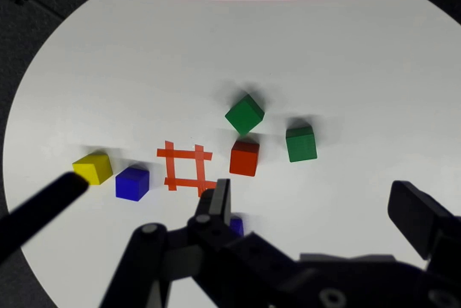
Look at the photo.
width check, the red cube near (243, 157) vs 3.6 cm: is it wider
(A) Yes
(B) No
A
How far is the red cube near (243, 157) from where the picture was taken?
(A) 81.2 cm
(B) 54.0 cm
B
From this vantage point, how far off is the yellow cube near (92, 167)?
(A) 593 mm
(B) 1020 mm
A
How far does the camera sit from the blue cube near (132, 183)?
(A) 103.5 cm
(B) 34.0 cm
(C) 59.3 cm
C
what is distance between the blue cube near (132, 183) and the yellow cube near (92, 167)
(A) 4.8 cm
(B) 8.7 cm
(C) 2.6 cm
B
